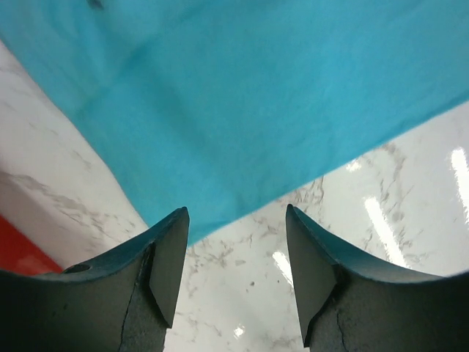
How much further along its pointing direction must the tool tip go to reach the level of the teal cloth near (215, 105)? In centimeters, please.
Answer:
10.3cm.
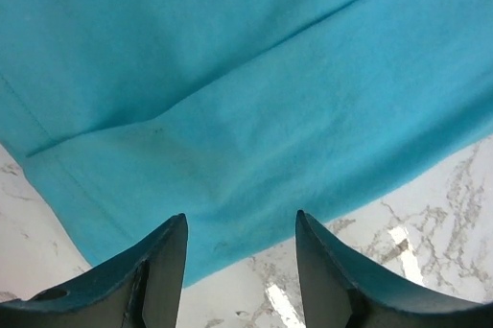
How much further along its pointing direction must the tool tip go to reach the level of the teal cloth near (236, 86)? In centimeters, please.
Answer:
6.7cm.
